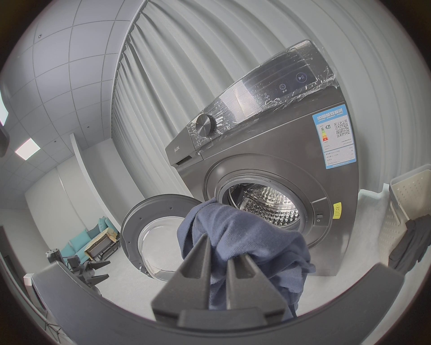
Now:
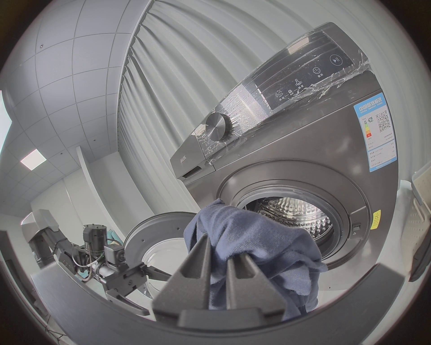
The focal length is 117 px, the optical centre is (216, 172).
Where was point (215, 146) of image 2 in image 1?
[203, 140]
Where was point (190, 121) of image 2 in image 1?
[184, 111]
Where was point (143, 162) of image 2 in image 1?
[137, 149]
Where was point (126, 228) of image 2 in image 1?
[119, 214]
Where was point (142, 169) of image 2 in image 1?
[135, 156]
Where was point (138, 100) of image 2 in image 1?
[134, 87]
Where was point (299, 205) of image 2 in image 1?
[277, 195]
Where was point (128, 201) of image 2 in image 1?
[120, 188]
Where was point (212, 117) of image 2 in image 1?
[201, 117]
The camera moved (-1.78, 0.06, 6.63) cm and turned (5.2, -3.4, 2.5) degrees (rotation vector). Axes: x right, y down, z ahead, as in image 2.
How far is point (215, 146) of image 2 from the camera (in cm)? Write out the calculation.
In image 1: (203, 140)
Lens distortion: small
Corrected for the turn = (203, 140) rotated by (-5.2, 3.4, -2.5) degrees = (209, 152)
Disparity in x = 209 − 215 = -6 px, too small to triangulate
Depth by eye ≈ 26.4 cm
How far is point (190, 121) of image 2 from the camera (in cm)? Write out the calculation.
In image 1: (184, 111)
Lens distortion: too large to triangulate
Depth by eye ≈ 94.1 cm
